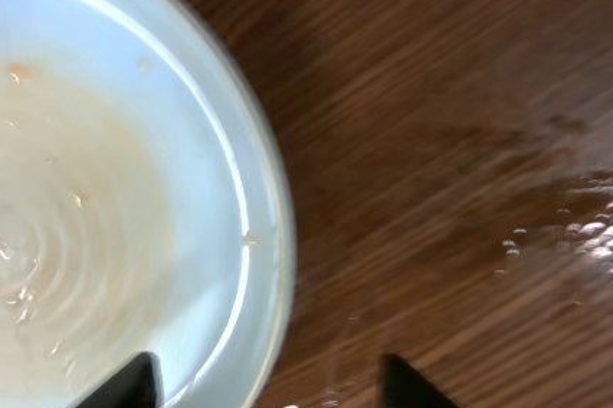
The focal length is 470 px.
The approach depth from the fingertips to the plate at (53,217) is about 2.8 in.
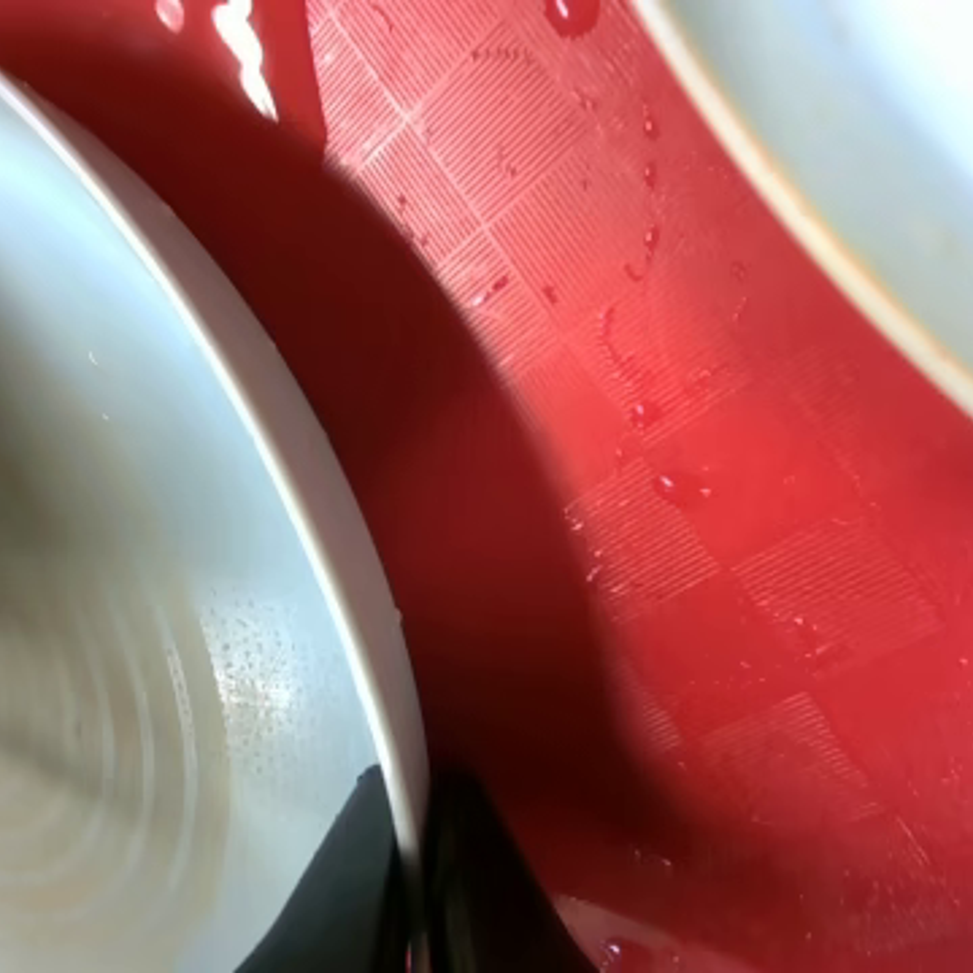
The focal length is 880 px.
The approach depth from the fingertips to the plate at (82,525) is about 1.1 in.
